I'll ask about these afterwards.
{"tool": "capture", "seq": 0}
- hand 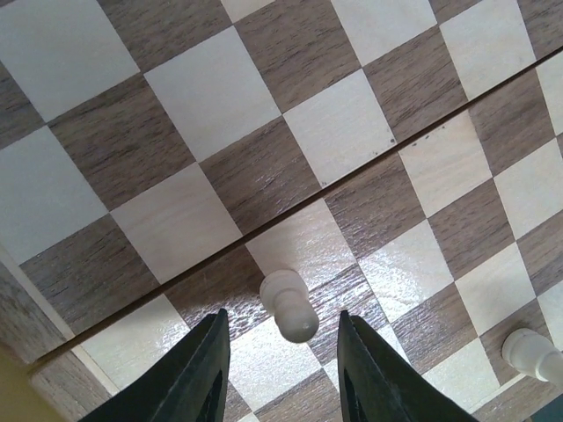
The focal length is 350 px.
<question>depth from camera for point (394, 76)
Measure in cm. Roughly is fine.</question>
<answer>Roughly 11 cm.</answer>
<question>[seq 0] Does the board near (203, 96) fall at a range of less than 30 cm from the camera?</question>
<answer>Yep.</answer>
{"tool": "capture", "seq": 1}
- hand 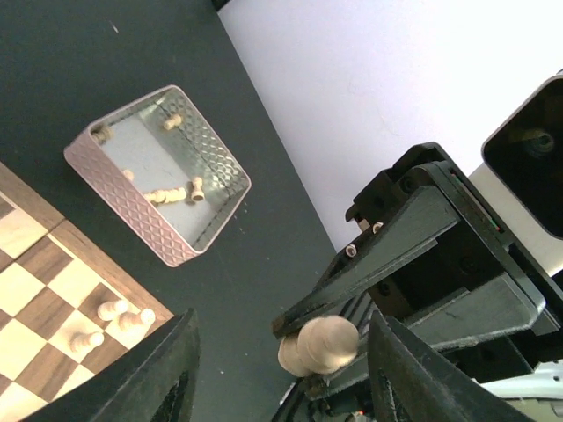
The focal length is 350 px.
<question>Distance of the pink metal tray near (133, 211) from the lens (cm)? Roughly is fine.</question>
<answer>Roughly 36 cm.</answer>
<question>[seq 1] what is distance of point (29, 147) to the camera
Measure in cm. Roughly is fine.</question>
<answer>Roughly 32 cm.</answer>
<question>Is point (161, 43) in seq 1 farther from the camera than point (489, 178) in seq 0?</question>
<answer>Yep.</answer>
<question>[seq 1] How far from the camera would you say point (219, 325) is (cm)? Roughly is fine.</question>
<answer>Roughly 42 cm.</answer>
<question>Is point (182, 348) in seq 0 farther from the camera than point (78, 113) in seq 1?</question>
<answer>Nope.</answer>
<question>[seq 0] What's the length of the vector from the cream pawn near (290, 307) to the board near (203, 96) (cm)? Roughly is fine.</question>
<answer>Roughly 7 cm.</answer>
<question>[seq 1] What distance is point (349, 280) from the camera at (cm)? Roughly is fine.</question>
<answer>Roughly 12 cm.</answer>
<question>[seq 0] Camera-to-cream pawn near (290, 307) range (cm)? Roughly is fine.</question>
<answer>Roughly 10 cm.</answer>
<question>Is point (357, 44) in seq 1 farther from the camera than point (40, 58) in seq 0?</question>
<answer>Yep.</answer>
